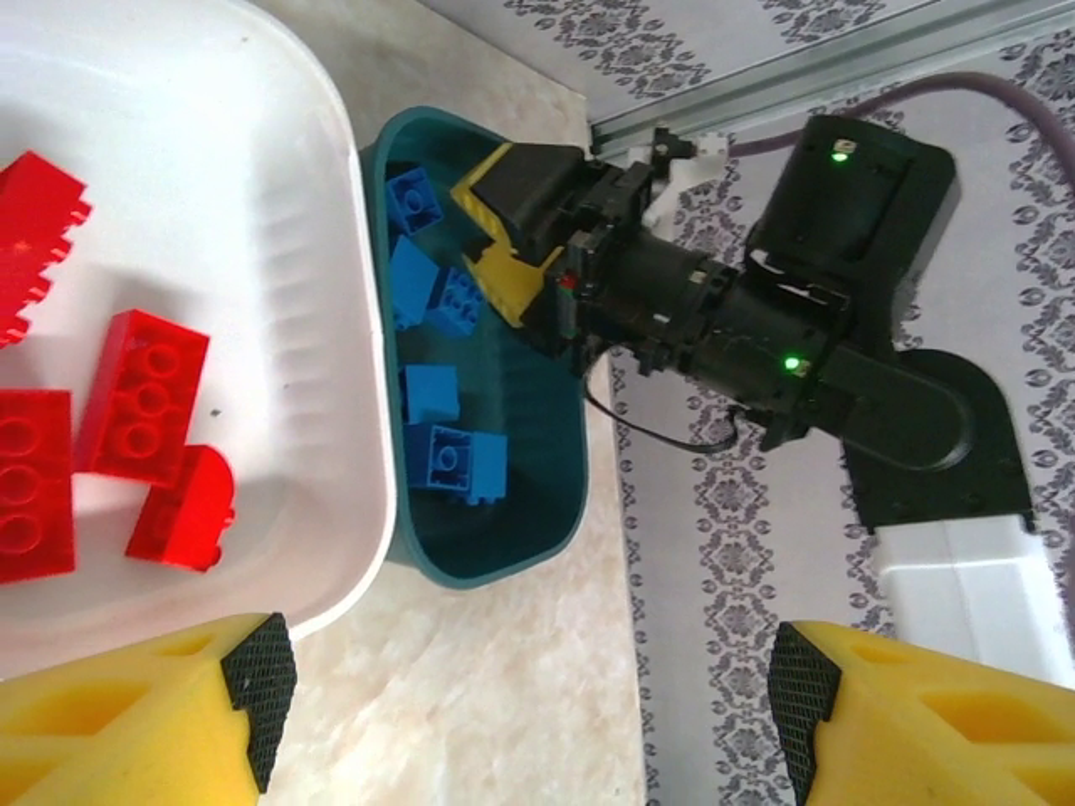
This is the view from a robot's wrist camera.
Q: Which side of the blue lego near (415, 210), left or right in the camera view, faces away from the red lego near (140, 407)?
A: Right.
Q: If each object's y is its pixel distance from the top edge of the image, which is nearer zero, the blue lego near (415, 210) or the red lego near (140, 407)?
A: The blue lego.
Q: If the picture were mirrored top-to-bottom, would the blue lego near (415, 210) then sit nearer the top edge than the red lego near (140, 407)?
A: No.
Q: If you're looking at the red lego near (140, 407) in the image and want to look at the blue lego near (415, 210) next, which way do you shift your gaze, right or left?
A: Right.
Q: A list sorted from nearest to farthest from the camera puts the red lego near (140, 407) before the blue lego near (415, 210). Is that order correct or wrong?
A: Correct.
